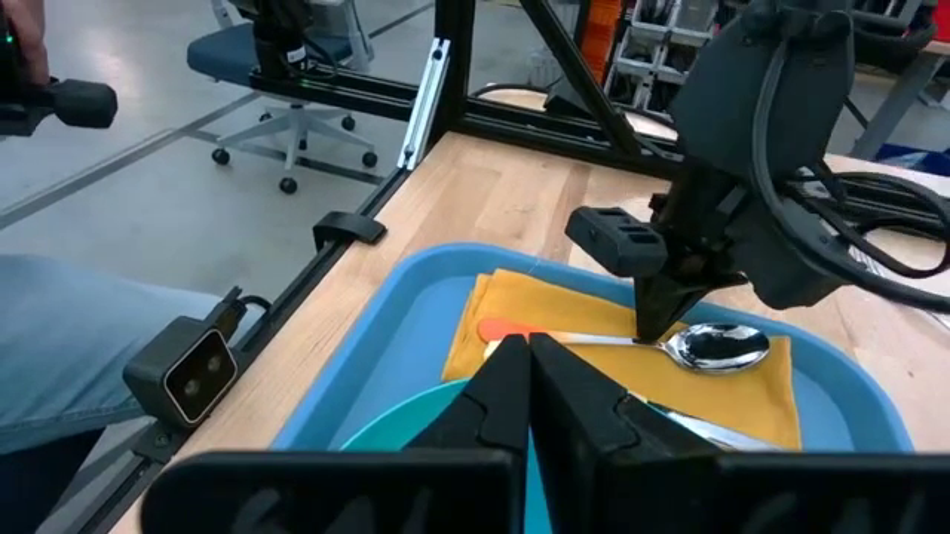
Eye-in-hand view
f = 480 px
the yellow napkin located at [744, 401] distance from viewpoint (m):
0.311
the spoon located at [717, 347] sideways distance from gripper (m; use signs: + is right):
0.158
the spoon located at [717, 347] depth along approach from fingertips (m):
0.197
left/right shift for the yellow napkin located at [744, 401] (m; positive means right):
0.164
